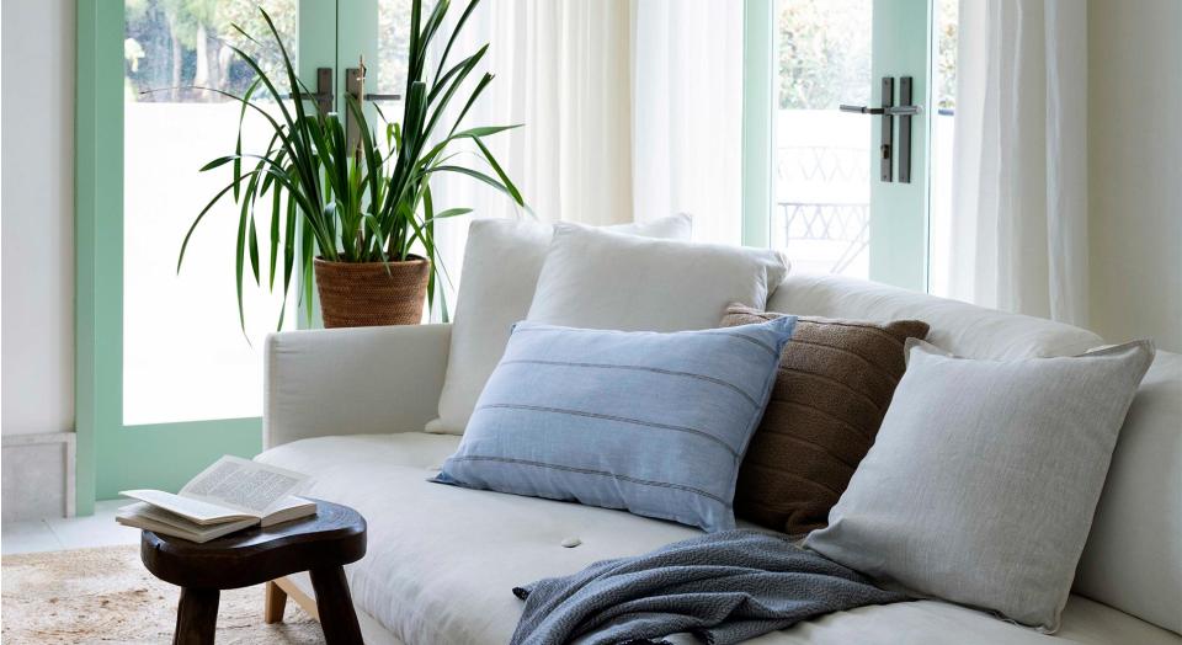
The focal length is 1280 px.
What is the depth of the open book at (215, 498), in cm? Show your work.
Edges: (117, 522), (307, 476)
Actual size ≈ 31.9 cm
Size in pixels = √((307 - 117)² + (522 - 476)²) = 195 px
Depth = focal length · actual size / size in pixels = 1280 · 31.9 / 195 = 209.4 cm
